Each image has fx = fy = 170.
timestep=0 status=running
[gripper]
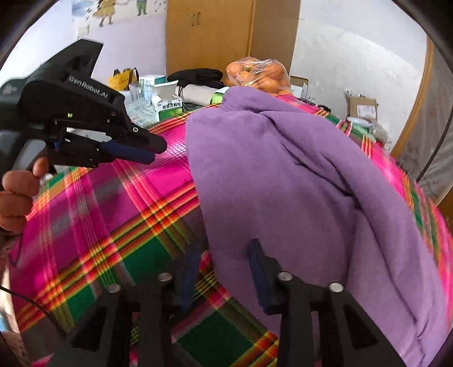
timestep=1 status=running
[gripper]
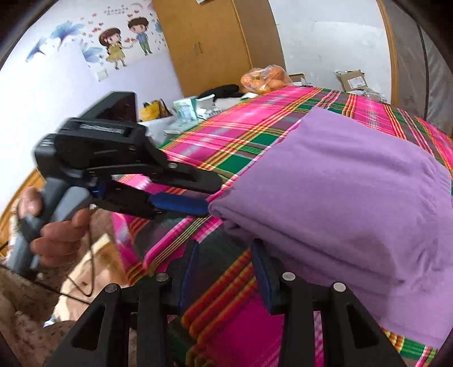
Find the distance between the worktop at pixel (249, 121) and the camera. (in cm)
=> roughly 33.1cm
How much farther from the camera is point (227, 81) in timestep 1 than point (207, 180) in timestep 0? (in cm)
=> 88.3cm
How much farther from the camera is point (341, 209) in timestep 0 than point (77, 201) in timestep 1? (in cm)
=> 4.0cm
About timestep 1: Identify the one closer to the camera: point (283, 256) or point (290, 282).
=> point (290, 282)
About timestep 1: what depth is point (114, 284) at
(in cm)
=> roughly 6.4cm
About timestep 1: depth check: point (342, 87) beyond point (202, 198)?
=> yes
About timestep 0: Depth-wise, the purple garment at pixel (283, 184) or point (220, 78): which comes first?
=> the purple garment at pixel (283, 184)
